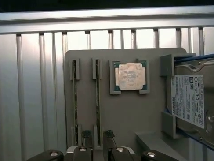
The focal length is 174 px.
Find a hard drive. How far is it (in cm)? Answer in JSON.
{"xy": [199, 100], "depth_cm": 20.3}
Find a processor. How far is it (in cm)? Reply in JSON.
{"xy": [132, 76], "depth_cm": 27.9}
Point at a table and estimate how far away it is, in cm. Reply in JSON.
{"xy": [23, 100], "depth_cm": 29.9}
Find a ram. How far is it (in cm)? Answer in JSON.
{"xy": [97, 95], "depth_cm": 28.0}
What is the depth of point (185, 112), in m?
0.233
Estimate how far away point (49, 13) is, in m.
0.300
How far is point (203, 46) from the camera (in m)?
0.302
